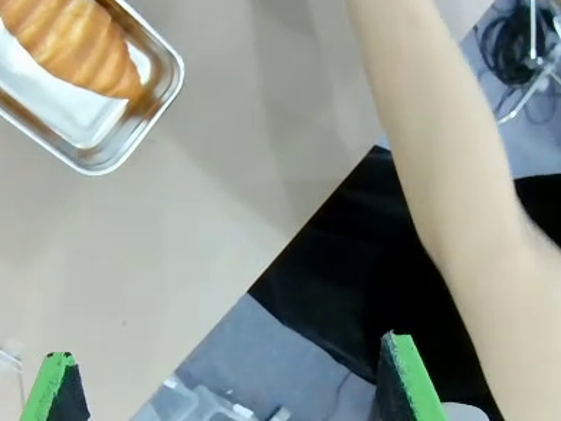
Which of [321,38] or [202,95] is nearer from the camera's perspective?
[202,95]

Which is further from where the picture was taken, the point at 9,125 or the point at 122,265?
the point at 122,265

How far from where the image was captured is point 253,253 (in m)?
0.585

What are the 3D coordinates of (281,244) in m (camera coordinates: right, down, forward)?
(0.001, 0.039, 0.599)

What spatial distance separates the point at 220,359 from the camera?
5.830 feet

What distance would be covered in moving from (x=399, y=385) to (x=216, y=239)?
1.458 ft

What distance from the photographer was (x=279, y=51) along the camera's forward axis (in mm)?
518

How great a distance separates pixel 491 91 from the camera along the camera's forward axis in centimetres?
202.6

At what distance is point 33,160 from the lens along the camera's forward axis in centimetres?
42.8

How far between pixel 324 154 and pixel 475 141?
0.257 meters

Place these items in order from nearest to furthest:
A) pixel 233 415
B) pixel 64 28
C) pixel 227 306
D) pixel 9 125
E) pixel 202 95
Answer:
pixel 64 28, pixel 9 125, pixel 202 95, pixel 227 306, pixel 233 415

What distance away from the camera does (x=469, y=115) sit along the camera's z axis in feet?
1.127

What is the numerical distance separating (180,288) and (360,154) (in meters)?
0.260

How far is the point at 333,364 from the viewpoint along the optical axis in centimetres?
208.2

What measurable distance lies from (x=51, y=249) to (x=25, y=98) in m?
0.146

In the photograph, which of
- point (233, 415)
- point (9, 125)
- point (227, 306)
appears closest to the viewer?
point (9, 125)

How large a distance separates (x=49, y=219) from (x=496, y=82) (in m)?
2.013

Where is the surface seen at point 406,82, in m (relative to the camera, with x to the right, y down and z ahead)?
(0.086, -0.087, 0.343)

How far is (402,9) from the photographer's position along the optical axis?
0.330m

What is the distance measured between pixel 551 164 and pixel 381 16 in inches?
98.33

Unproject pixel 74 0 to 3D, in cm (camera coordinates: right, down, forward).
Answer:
(-15.8, -16.8, 36.9)

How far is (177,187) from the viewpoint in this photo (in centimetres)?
51.0

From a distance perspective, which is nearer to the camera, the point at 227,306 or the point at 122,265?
the point at 122,265
